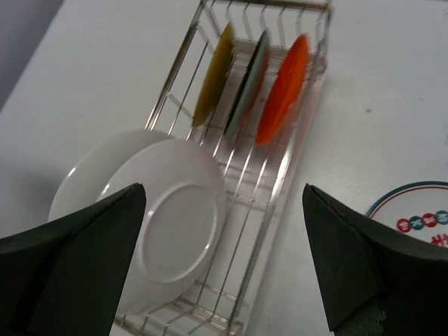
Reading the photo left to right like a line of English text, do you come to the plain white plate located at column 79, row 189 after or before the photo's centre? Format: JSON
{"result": "before"}
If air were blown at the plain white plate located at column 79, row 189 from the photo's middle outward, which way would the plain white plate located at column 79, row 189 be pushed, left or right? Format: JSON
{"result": "left"}
